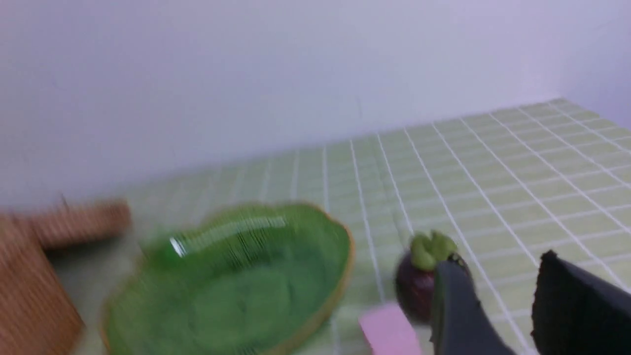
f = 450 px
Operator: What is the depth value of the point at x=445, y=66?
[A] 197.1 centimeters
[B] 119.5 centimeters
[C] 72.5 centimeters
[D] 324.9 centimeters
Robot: C
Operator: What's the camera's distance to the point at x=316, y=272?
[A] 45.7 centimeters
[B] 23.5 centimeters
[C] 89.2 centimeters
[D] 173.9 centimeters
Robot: A
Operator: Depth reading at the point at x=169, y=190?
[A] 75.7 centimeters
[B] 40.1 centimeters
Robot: A
